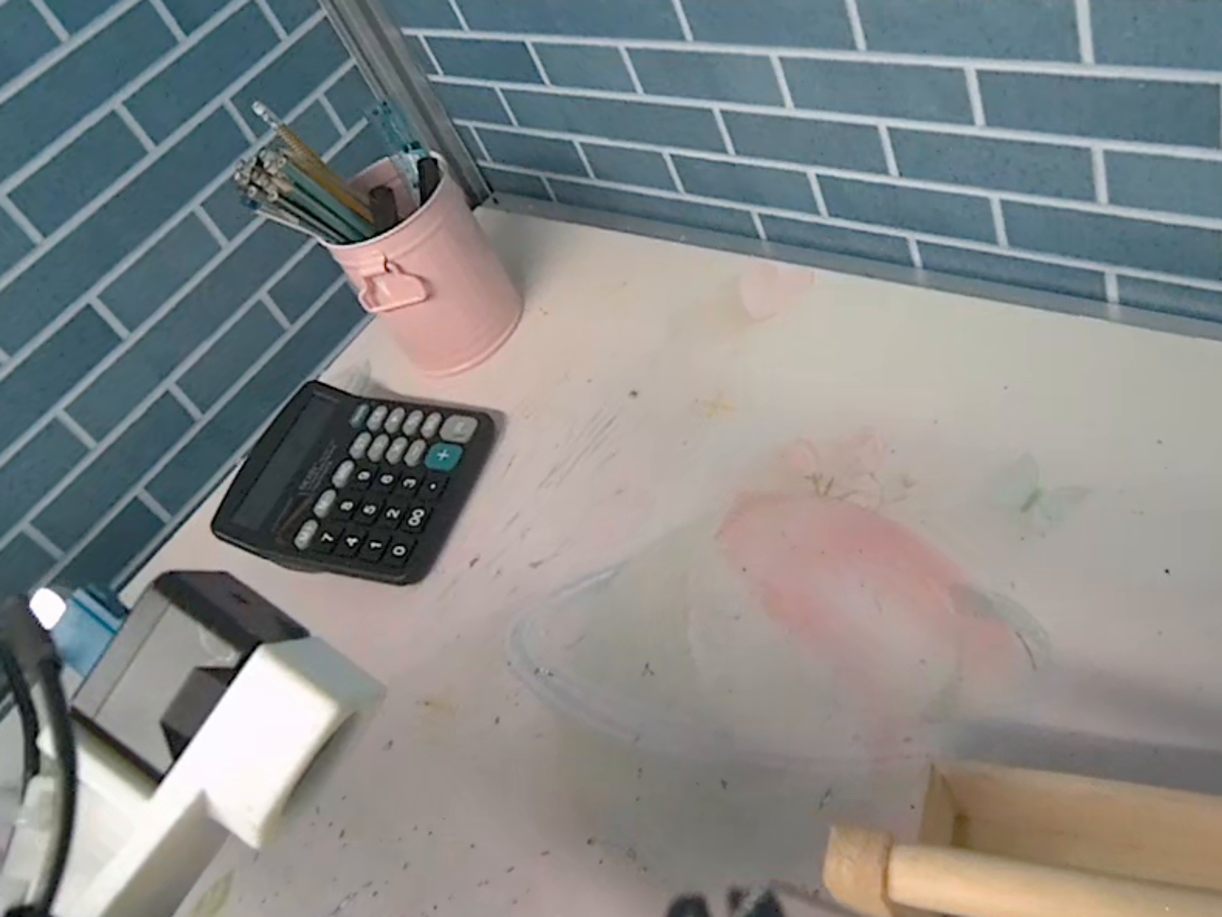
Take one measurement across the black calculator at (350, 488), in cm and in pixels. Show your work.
True size ≈ 11.4 cm
Edge pixels: (336, 572), (367, 398)
Size in pixels = √((367 − 336)² + (572 − 398)²) = 177 px
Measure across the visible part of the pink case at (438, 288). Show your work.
True size ≈ 10.9 cm
Edge pixels: (397, 226), (485, 357)
Size in pixels = √((485 − 397)² + (357 − 226)²) = 158 px
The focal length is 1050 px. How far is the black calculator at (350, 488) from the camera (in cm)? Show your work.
Distance = focal length × true size ÷ size in pixels = 1050 × 11.4 ÷ 177 = 67.6 cm
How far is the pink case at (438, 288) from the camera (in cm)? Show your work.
Distance = focal length × true size ÷ size in pixels = 1050 × 10.9 ÷ 158 = 72.4 cm
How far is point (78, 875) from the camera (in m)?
0.20
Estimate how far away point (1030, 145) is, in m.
0.56
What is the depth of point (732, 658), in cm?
51.3
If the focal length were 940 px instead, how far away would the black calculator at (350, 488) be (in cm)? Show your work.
Distance = focal length × true size ÷ size in pixels = 940 × 11.4 ÷ 177 = 60.5 cm
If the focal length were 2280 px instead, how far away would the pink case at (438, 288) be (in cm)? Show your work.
Distance = focal length × true size ÷ size in pixels = 2280 × 10.9 ÷ 158 = 157.3 cm
